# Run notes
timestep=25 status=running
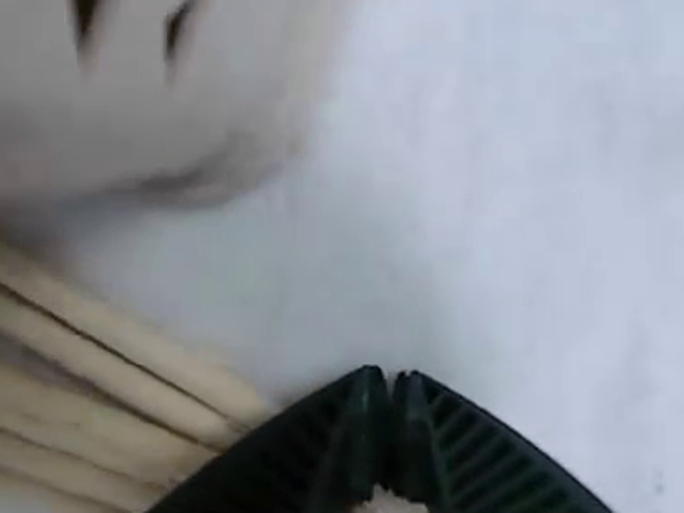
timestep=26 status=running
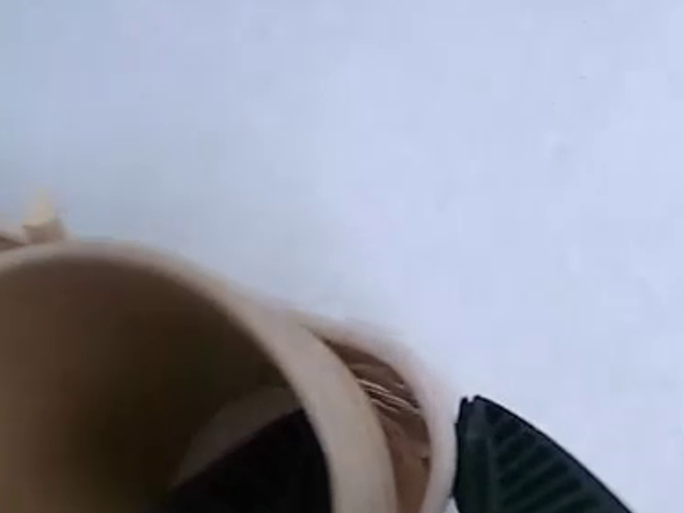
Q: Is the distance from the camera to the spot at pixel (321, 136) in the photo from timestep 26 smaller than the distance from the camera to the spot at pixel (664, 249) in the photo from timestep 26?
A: no
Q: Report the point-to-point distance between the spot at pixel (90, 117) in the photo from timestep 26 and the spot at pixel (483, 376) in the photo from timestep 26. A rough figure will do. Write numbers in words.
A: nineteen centimetres
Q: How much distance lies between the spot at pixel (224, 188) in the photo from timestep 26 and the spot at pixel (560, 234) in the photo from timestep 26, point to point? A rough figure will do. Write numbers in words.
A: thirteen centimetres
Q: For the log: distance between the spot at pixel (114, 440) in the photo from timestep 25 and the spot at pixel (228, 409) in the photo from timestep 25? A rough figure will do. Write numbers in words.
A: two centimetres
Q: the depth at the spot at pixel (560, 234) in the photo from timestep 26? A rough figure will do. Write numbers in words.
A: twenty-seven centimetres
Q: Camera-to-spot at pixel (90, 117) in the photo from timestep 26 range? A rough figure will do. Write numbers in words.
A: thirty-five centimetres
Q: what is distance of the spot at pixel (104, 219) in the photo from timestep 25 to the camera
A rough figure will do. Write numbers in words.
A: fourteen centimetres
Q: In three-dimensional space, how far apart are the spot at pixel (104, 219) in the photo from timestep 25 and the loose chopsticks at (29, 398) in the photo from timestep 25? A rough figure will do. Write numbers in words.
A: three centimetres
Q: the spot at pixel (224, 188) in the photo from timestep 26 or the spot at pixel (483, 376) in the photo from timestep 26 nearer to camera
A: the spot at pixel (483, 376) in the photo from timestep 26
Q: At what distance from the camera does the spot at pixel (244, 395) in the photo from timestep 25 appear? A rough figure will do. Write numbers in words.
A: fourteen centimetres
